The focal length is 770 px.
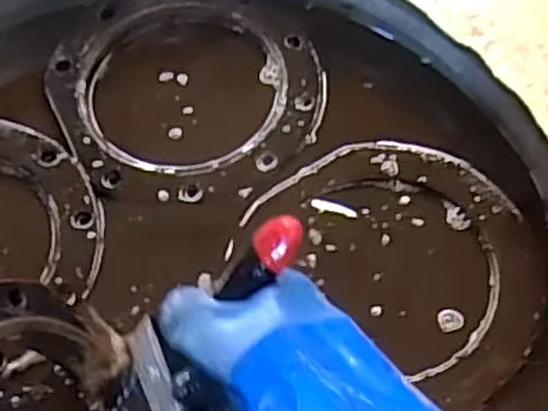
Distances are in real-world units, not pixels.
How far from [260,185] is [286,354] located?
25.3 cm

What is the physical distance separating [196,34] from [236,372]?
376mm

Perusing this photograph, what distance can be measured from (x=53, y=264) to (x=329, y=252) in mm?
200

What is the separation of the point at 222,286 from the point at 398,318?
144 mm

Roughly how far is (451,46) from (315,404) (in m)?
0.382

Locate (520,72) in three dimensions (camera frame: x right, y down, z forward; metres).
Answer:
(0.364, -0.195, 1.135)

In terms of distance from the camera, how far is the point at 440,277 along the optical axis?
0.548 metres

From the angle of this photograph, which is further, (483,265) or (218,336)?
(483,265)

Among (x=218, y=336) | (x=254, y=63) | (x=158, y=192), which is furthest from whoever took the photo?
(x=254, y=63)

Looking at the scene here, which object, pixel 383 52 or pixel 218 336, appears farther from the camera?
pixel 383 52

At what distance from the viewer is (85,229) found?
0.581 metres

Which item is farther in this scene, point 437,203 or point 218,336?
point 437,203

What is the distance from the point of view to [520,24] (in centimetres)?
118.8

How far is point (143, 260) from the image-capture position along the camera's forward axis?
569mm

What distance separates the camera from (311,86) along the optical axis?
64.5 cm

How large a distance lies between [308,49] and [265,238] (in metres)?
0.289

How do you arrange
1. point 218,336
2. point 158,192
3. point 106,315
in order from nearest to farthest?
point 218,336 < point 106,315 < point 158,192

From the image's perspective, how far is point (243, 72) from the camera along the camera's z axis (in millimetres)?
656

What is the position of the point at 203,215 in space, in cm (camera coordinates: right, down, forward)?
(-5.3, 0.8, 58.8)

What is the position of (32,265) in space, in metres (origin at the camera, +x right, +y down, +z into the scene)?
(-0.176, 0.044, 0.570)

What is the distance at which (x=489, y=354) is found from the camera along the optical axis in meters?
0.512

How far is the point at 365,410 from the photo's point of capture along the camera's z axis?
33.0 centimetres

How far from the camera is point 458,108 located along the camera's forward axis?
689 millimetres
